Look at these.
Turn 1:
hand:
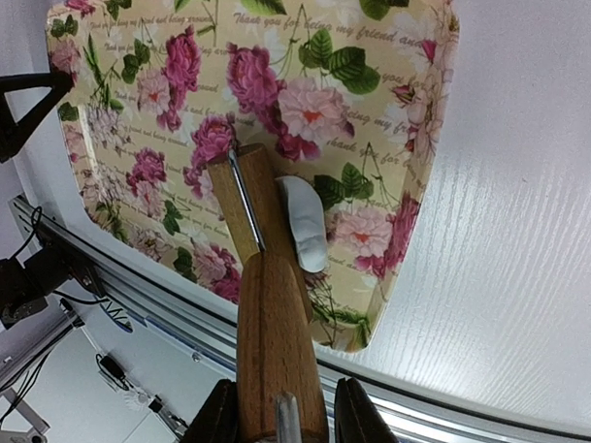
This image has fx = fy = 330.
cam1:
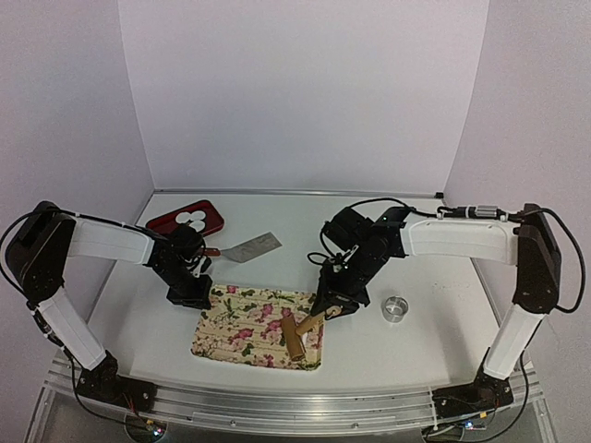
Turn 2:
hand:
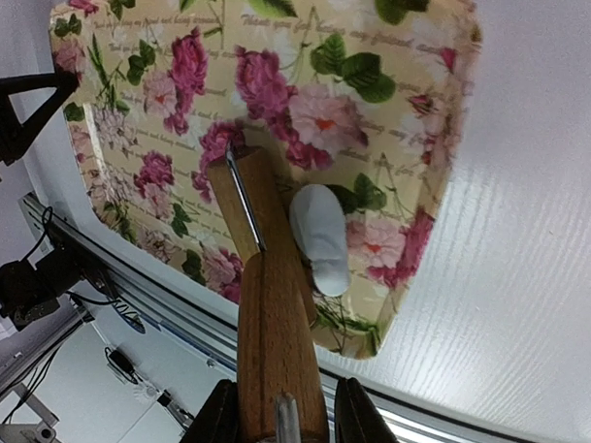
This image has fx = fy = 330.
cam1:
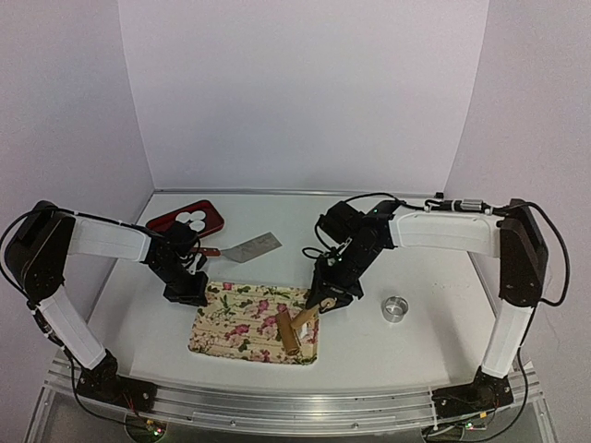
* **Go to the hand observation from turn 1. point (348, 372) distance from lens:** 24.4 centimetres
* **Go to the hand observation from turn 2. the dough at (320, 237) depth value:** 15.8 centimetres
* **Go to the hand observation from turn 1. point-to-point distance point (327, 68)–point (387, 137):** 3.9 centimetres
